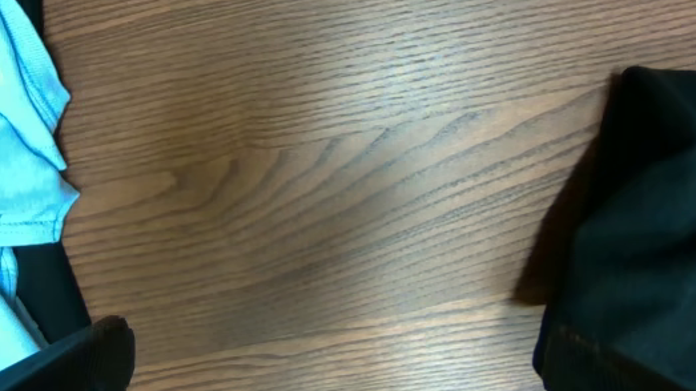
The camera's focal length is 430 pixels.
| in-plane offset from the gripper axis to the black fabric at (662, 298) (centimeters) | right 18.3, then down 9.1 |
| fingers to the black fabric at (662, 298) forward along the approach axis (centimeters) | 12.1 |
